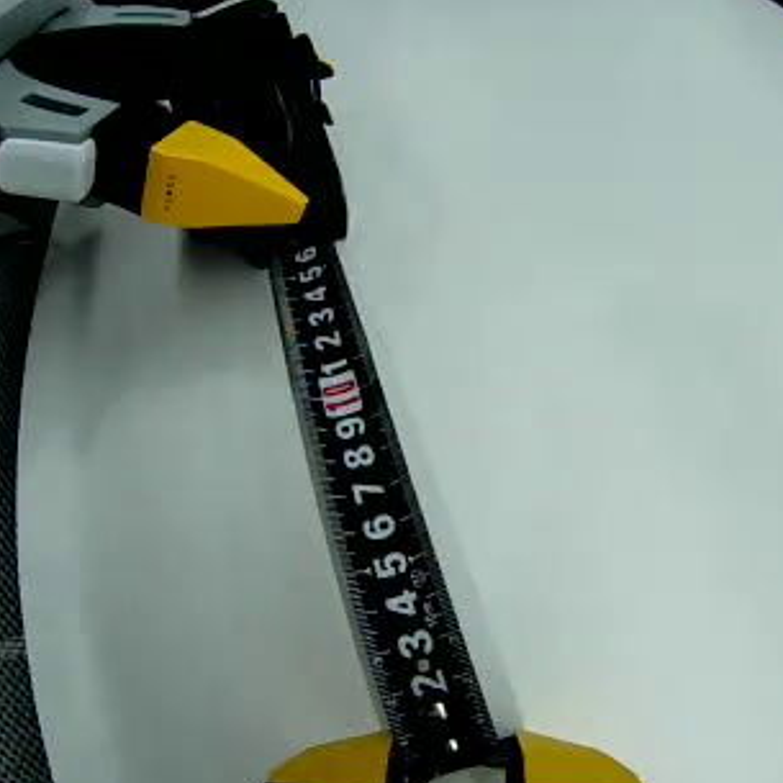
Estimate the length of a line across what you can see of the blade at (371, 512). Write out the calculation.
True size ≈ 2.2 cm
Endpoints: (326, 526), (415, 499)
Size in the image = √((415 − 326)² + (526 − 499)²) = 93 px
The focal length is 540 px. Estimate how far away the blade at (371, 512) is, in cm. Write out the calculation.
Distance from the camera = focal length × true size ÷ size in the image = 540 × 2.2 ÷ 93 = 12.8 cm
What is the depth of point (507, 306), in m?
0.166
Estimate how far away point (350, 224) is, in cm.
18.4
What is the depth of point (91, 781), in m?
0.122
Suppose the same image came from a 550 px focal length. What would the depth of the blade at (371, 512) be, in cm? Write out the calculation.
Distance from the camera = focal length × true size ÷ size in the image = 550 × 2.2 ÷ 93 = 13.0 cm
